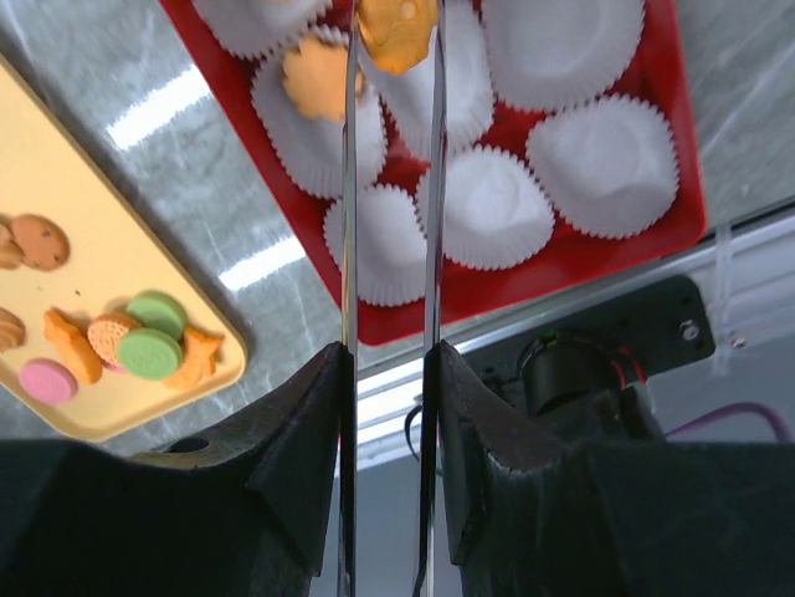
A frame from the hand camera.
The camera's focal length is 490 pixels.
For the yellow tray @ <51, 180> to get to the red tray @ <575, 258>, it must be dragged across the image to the right.
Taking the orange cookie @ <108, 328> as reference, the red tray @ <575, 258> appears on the right side in the photo.
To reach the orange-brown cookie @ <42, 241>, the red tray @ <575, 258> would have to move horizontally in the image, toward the left.
